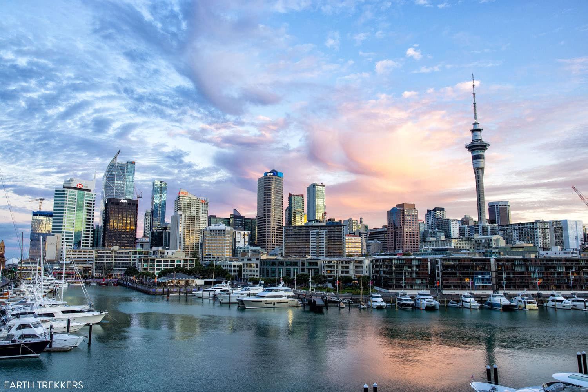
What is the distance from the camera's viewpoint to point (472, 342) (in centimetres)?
5416

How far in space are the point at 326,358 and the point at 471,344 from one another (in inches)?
803

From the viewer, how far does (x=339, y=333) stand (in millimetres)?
59219

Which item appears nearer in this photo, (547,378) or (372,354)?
(547,378)

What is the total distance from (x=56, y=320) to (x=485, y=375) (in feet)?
168

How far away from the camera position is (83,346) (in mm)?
48156

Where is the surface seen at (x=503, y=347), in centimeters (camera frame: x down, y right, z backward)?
(1831, 2528, -5097)

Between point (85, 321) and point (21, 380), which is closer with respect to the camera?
point (21, 380)

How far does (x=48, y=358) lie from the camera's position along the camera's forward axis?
42.2 meters

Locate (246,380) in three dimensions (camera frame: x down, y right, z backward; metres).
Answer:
(16.42, -4.21, -37.62)

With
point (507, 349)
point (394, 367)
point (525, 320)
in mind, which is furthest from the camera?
point (525, 320)

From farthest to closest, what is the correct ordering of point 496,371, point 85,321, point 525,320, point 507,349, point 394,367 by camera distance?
1. point 525,320
2. point 85,321
3. point 507,349
4. point 394,367
5. point 496,371

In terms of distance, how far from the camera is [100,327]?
60719mm

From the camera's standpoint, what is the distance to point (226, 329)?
61.7m

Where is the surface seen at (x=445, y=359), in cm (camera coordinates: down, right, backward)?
(1739, 1609, -4491)

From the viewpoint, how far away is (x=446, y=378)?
38.1 m

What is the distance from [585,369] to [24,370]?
5011 centimetres

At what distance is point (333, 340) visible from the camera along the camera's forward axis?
5425 cm

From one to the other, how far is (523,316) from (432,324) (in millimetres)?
23148

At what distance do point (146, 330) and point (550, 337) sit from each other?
5639 centimetres

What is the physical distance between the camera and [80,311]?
6081 centimetres

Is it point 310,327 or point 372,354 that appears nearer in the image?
point 372,354

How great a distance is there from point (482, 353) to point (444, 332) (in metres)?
13.3
